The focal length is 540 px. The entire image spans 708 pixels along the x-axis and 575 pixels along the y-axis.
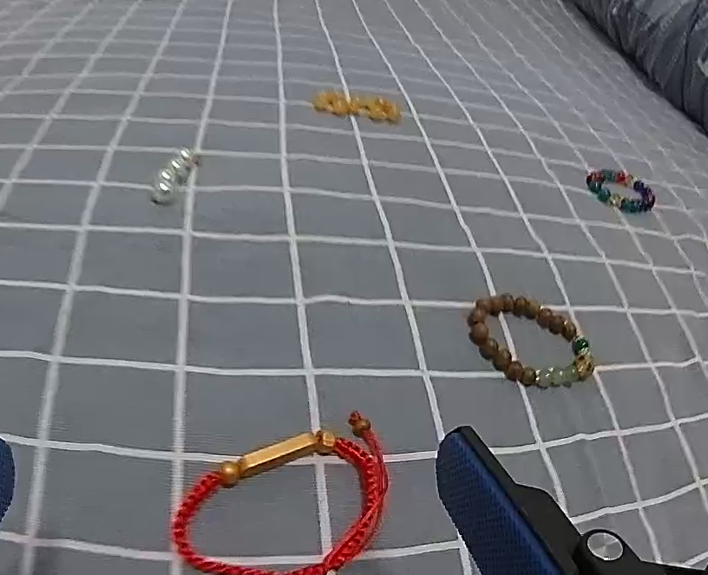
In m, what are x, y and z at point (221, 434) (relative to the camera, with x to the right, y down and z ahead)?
(-0.046, 0.053, 0.182)

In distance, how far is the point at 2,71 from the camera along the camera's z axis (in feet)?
1.073

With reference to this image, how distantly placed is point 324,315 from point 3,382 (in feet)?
0.444

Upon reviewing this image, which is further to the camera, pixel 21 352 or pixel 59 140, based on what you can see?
pixel 59 140

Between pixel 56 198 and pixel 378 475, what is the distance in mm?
203

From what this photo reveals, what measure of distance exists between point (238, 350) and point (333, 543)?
85 millimetres

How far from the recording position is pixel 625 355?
0.873 feet

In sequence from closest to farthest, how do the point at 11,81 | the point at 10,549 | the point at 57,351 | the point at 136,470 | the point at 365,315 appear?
the point at 10,549 → the point at 136,470 → the point at 57,351 → the point at 365,315 → the point at 11,81

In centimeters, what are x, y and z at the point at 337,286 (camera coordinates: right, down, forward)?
(-0.8, 0.0, 24.3)

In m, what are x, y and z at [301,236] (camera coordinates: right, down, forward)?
(-0.025, -0.025, 0.260)

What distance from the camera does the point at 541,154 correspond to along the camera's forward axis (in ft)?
1.299

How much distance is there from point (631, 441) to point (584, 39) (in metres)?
0.764

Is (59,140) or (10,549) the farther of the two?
(59,140)

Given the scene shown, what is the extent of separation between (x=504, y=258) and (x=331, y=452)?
0.155 metres

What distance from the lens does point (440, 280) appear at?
26.2cm

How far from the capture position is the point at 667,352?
10.93 inches

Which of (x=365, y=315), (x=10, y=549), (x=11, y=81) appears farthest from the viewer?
(x=11, y=81)

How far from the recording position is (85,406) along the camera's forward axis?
0.173 m

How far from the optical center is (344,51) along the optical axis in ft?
1.519

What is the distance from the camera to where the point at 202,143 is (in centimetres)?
29.9

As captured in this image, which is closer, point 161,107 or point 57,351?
point 57,351

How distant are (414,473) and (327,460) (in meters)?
0.034

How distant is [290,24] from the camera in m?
0.495
